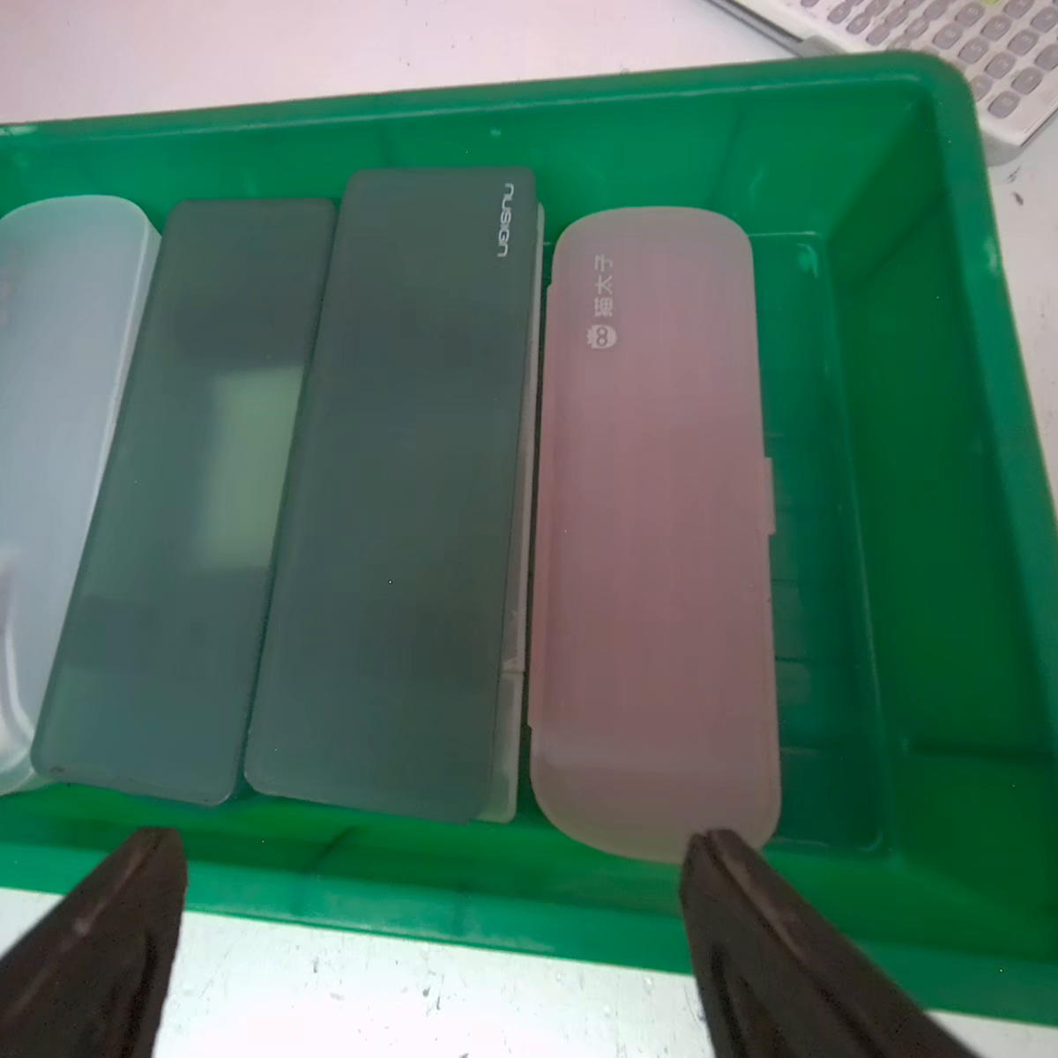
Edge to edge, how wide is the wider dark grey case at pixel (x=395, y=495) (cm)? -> It measures about 8.2cm.
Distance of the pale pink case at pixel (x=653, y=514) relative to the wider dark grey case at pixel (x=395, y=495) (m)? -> Somewhere around 0.090m.
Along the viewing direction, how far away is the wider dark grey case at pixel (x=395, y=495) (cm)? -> Somewhere near 19.3cm.
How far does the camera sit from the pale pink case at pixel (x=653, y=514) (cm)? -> It's 20.6cm away.
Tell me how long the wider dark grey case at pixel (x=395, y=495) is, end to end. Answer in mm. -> I make the wider dark grey case at pixel (x=395, y=495) about 209mm.
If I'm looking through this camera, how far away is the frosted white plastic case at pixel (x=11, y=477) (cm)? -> Approximately 22.1cm.
